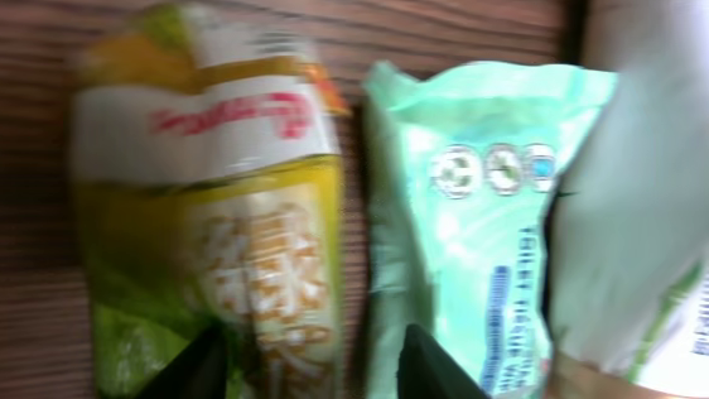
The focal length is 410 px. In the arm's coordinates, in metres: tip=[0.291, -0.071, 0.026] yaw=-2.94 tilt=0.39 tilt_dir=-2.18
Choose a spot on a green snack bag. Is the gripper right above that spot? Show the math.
Green snack bag: at (477, 131)
Going straight down, the gripper lands at: (303, 348)
Error right in the picture ≈ 0.050 m
Error up in the picture ≈ 0.050 m
Picture right, in the arm's axes = (cos(yaw), sin(yaw)) = (cos(-2.94), sin(-2.94)) = (-0.980, -0.200)
Picture up, in the arm's axes = (-sin(yaw), cos(yaw)) = (0.200, -0.980)
Move = error right × picture right + error up × picture up = 0.050 × (-0.980, -0.200) + 0.050 × (0.200, -0.980) = (-0.039, -0.059) m
Goal = tip + move = (0.291, -0.071) + (-0.039, -0.059) = (0.252, -0.130) m
Length of the move = √((-0.039)² + (-0.059)²) = 0.071 m
Lined up (within 0.02 m)? 0.071 ≥ 0.02, so no
